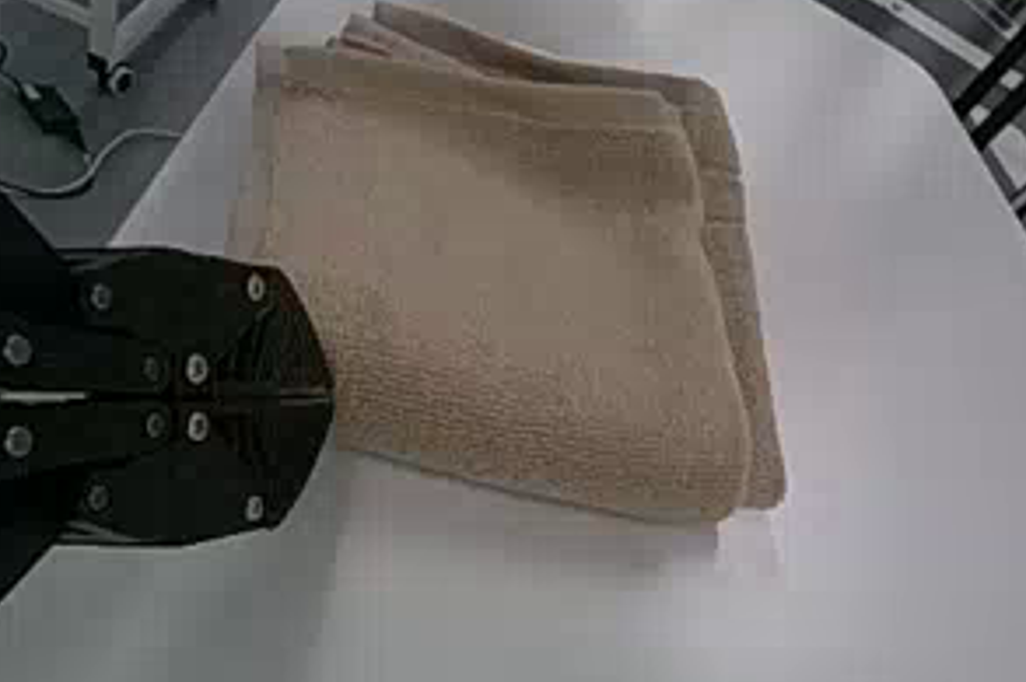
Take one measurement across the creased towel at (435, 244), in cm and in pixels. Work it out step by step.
Real span: about 19.4 cm
Opposite edges: (239, 204), (757, 311)
Span in the image = sqrt((757 - 239)^2 + (311 - 204)^2) = 529 px
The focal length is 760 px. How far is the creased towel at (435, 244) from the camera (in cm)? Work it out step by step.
Distance from the camera = focal length * real span / span in the image = 760 * 19.4 / 529 = 27.9 cm
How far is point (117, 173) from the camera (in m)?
1.245
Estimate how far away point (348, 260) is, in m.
0.230
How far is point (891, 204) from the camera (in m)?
0.549
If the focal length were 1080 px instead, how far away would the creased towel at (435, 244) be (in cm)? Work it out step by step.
Distance from the camera = focal length * real span / span in the image = 1080 * 19.4 / 529 = 39.6 cm
